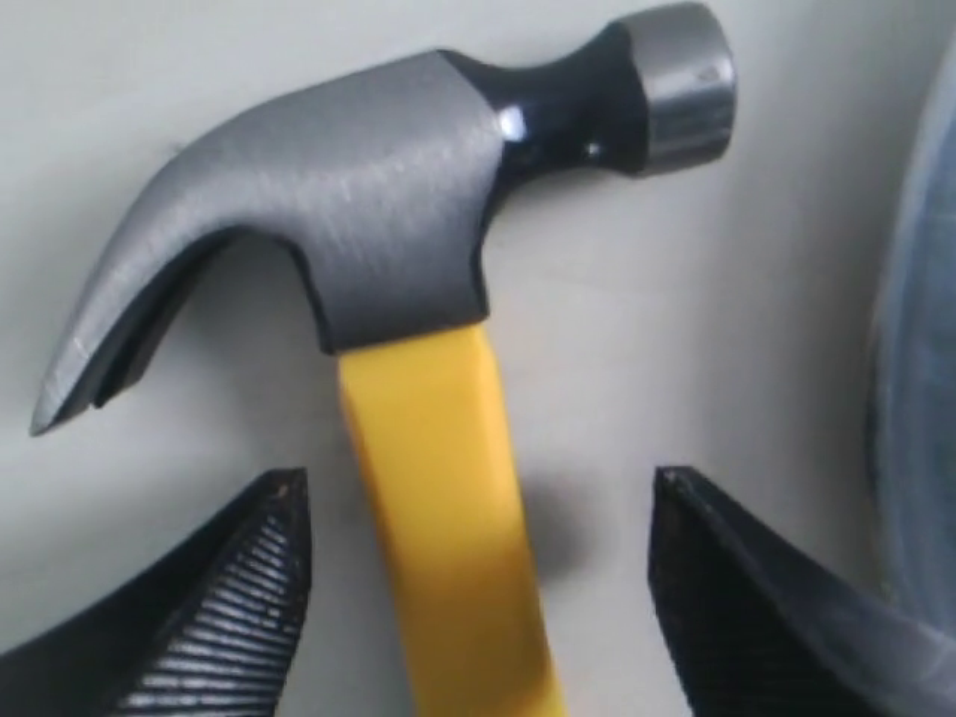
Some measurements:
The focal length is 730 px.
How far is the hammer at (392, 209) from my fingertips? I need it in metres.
about 0.053m
